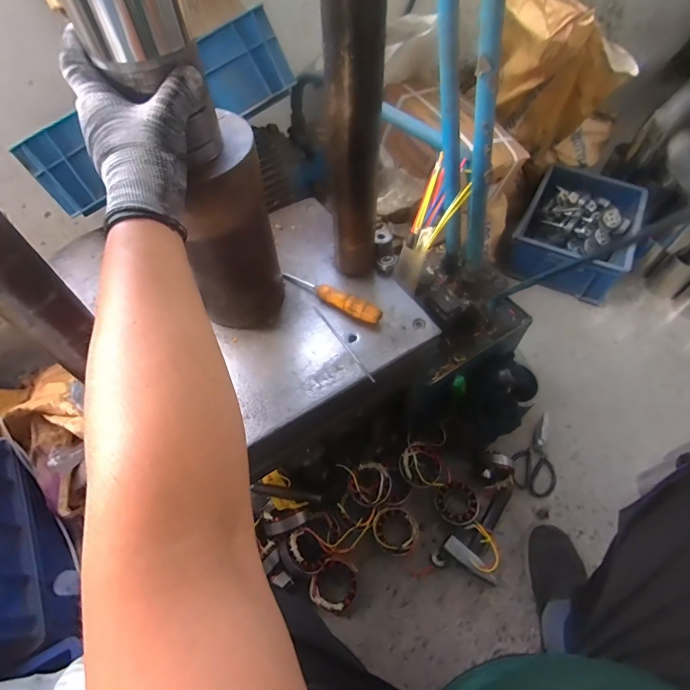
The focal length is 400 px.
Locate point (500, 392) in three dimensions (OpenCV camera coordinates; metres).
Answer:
(0.302, 0.092, 0.783)

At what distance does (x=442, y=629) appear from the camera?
75.0 centimetres

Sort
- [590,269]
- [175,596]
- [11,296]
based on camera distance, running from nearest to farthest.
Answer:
1. [175,596]
2. [11,296]
3. [590,269]

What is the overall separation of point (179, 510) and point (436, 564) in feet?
2.480

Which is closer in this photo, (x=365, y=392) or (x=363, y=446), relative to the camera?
(x=365, y=392)

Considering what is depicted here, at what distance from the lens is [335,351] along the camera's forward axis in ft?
1.906

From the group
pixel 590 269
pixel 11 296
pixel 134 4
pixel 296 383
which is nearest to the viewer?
pixel 134 4

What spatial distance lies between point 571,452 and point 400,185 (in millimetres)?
715

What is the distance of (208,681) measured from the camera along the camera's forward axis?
0.533 feet

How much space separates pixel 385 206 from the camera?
0.811m

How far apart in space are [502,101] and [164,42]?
0.993m

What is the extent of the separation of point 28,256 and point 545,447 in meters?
0.985

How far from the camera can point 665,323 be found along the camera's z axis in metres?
1.081

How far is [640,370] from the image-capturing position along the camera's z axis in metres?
1.045

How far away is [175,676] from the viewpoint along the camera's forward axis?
0.159 m

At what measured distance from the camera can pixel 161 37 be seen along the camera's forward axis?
331mm

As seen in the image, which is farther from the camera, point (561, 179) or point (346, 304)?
point (561, 179)

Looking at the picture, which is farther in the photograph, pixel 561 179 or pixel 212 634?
pixel 561 179

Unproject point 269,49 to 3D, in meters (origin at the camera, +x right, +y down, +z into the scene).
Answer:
(-0.120, -0.471, 0.644)

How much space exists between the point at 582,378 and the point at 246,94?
998mm

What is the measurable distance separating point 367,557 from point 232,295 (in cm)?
59.5

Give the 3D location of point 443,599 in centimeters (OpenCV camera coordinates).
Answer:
(19.0, 49.0, 77.6)

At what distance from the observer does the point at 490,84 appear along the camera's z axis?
48.2cm
